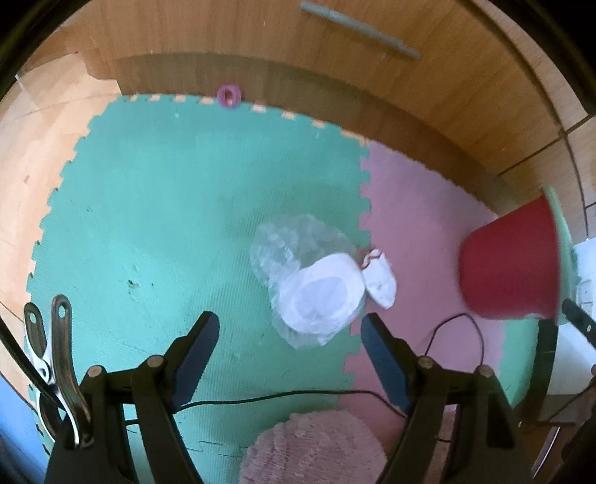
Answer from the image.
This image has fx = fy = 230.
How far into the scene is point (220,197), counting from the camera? ~11.8 inches.
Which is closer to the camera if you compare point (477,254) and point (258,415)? Point (258,415).
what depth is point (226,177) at ~12.1 inches.
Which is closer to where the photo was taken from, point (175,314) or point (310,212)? Point (175,314).
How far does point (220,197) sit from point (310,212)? ~5.1 inches.
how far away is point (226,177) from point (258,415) ~13.1 inches.
